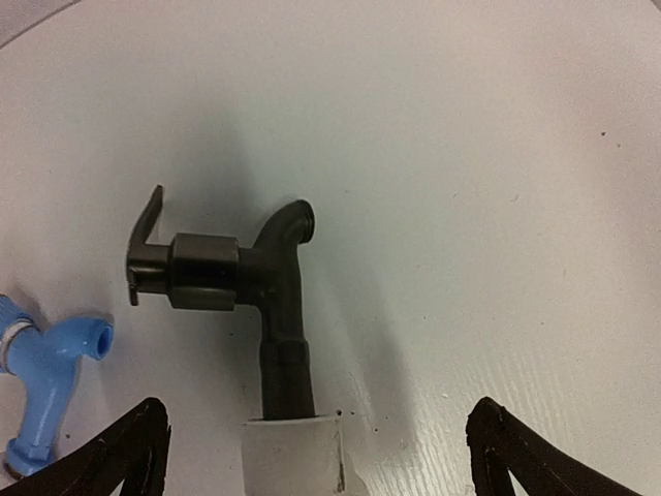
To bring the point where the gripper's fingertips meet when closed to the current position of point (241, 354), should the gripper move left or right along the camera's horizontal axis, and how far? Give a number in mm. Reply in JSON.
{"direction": "left", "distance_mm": 38}

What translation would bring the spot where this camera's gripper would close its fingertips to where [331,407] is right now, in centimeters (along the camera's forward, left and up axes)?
(5.7, -0.4, -2.5)

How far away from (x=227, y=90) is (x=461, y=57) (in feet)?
0.537

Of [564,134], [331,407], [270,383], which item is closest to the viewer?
[270,383]

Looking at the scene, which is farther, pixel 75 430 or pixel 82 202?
pixel 82 202

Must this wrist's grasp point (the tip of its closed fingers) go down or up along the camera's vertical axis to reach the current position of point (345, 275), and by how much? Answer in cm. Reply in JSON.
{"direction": "up", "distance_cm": 3.6}

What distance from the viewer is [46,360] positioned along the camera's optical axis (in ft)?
0.426

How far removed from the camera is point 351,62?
0.689 ft

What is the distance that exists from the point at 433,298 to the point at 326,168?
87 mm

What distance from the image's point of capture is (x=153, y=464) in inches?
3.14

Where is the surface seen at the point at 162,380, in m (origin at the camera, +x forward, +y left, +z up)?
(0.153, 0.079, -0.069)

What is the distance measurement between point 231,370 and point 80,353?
0.256ft

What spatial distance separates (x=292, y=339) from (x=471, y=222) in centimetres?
11.2

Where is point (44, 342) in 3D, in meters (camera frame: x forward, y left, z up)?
(0.133, 0.138, -0.050)

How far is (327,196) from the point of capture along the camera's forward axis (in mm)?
181

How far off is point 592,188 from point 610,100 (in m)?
0.109

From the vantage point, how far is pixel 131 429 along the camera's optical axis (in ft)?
0.235

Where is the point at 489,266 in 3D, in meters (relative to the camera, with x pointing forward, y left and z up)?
(0.171, -0.088, -0.013)

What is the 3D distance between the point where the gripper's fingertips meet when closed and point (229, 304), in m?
0.064

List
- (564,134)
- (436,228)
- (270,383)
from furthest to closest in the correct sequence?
1. (564,134)
2. (436,228)
3. (270,383)

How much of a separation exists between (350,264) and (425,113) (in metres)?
0.105

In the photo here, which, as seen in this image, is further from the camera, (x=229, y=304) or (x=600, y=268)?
(x=600, y=268)

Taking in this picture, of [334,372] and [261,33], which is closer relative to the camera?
[334,372]

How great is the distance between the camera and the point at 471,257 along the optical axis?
17.2cm

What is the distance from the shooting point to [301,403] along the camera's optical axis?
0.416 ft

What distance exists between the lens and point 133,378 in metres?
0.153

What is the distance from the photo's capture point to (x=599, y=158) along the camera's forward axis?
0.193 meters
